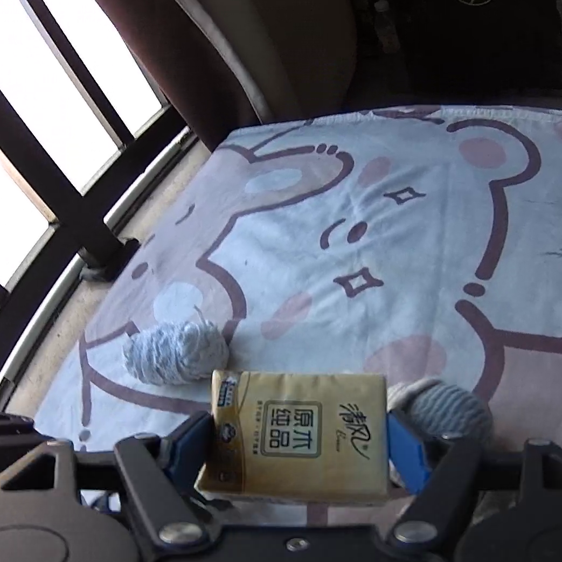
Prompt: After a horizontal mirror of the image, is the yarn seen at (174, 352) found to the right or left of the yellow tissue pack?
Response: right

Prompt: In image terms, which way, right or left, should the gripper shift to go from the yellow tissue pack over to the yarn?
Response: left

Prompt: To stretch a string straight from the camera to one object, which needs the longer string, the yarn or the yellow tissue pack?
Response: the yarn

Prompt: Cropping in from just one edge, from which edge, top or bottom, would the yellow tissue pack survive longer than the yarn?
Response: top

